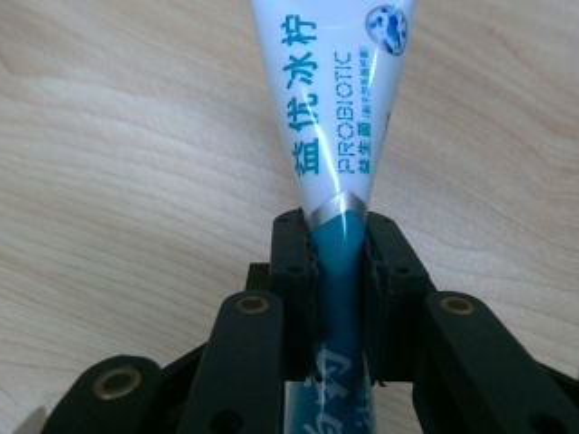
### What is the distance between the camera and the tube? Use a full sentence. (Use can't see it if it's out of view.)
The depth of the tube is 0.086 meters.

